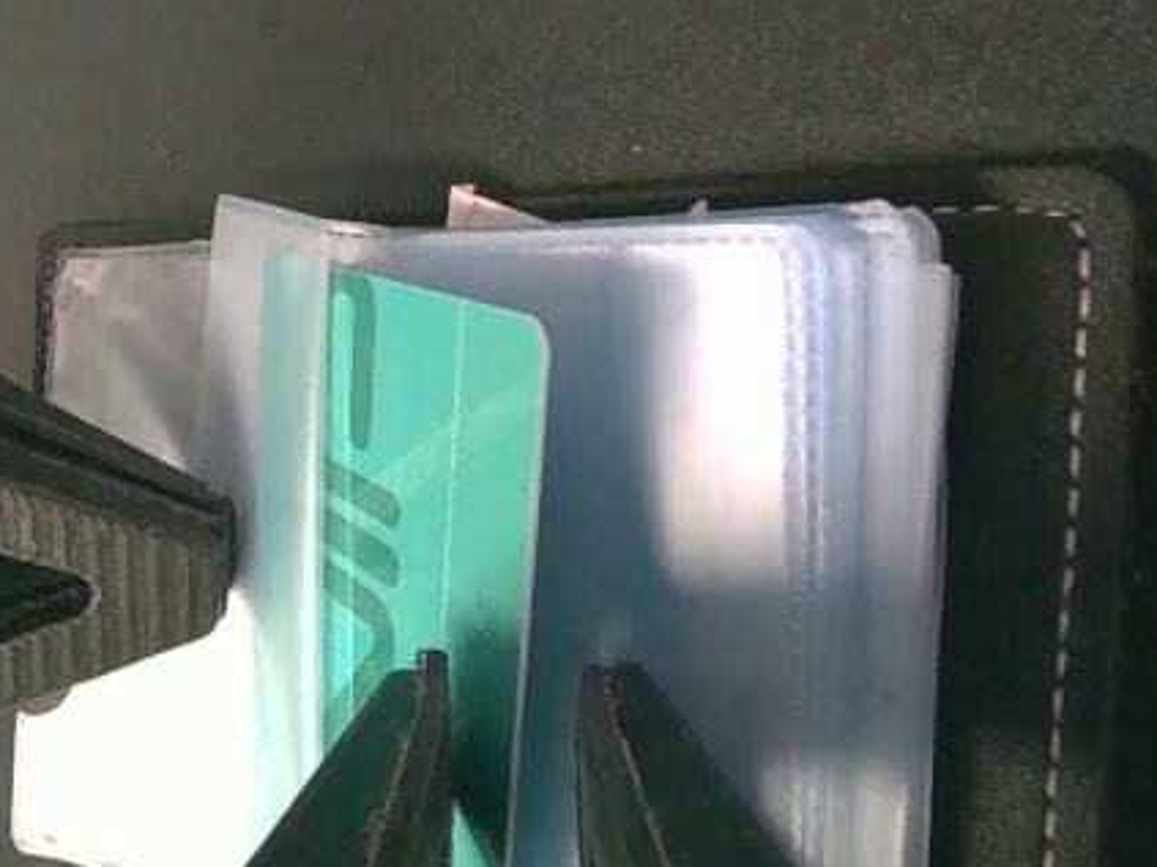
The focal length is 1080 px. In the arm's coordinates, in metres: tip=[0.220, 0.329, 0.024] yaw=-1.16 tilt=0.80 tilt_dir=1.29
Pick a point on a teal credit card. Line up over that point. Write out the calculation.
Teal credit card: pixel (436, 381)
Going straight down, the gripper lands at: (519, 721)
Gap right in the image ≈ -0.009 m
Gap up in the image ≈ 0.031 m
Image right, in the arm's axes = (cos(yaw), sin(yaw)) = (cos(-1.16), sin(-1.16)) = (0.399, -0.917)
Image up, in the arm's axes = (-sin(yaw), cos(yaw)) = (0.917, 0.399)
Move = gap right × image right + gap up × image up = -0.009 × (0.399, -0.917) + 0.031 × (0.917, 0.399) = (0.025, 0.021) m
New position = tip + move = (0.220, 0.329) + (0.025, 0.021) = (0.245, 0.350) m
Length of the move = √(0.025² + 0.021²) = 0.033 m
Lined up already (within 0.02 m)? 0.033 ≥ 0.02, so no
